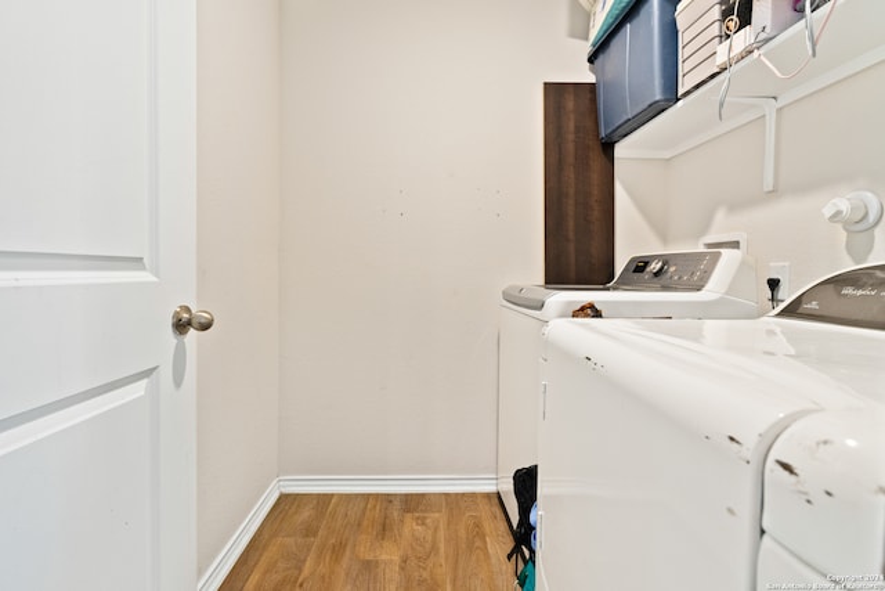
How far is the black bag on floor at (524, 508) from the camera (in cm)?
117.7
